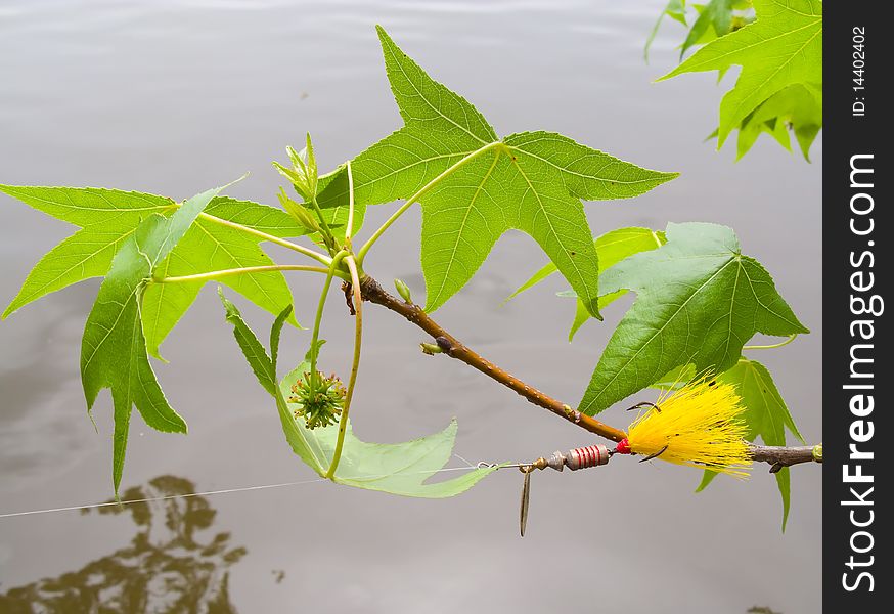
<question>Estimate the distance from the camera to the yellow fishing lure seen at (695, 428). (Unit: mm)</question>
<answer>I'd estimate 375 millimetres.</answer>
<question>how far away is the large green leaf seen at (484, 184) from the camera in this shot
(Unit: mm)</question>
<answer>Maybe 388 millimetres.</answer>
<question>Find the depth of the leaf stem seen at (354, 362). (Unit: mm)</question>
<answer>I'd say 332 millimetres.</answer>
<question>From where the camera is, is the spot at pixel (746, 92) the more distant one compared to the tree branch seen at (536, 394)?</question>
<answer>yep</answer>
<question>what is distance of the spiky green seed pod seen at (318, 399) to the camera
(Unit: mm)</question>
<answer>362 millimetres from the camera.</answer>
<question>Checking: how far is the spot at pixel (750, 277) from my camera right now, in mm?</question>
<answer>The camera is 395 millimetres from the spot at pixel (750, 277).</answer>
